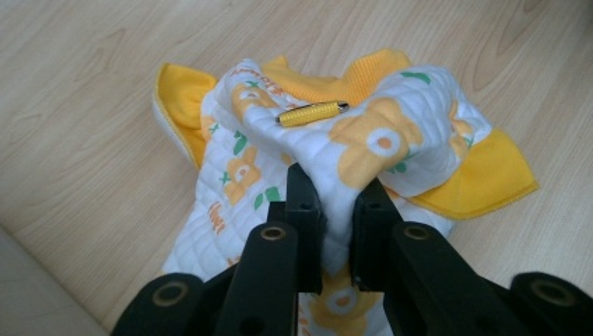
Query: how far between the bin seen at (x=35, y=294) and pixel (x=302, y=217)
Result: Roughly 201 mm in a straight line.
Query: Which lies at the greater depth: the quilted cloth seen at (x=336, y=147) or the bin seen at (x=35, y=294)?
Result: Looks like the bin.
Query: How far back from the lens is pixel (x=555, y=108)?
Result: 229 mm from the camera.
Query: What is the distance between the camera and pixel (x=421, y=41)?
Result: That's 248 mm.
Query: Can you tell me whether pixel (x=39, y=261) or pixel (x=350, y=174) is closer to the camera?
Result: Pixel (x=350, y=174) is the nearer one.
Query: is pixel (x=308, y=34) nearer to camera compared to pixel (x=313, y=149)
True or false?
Result: false
Query: Length of the straight line joining the quilted cloth seen at (x=336, y=147) and pixel (x=39, y=261)?
Result: I'd say 245 mm.
Query: Estimate depth: pixel (x=302, y=217).
Result: That's 77 mm.
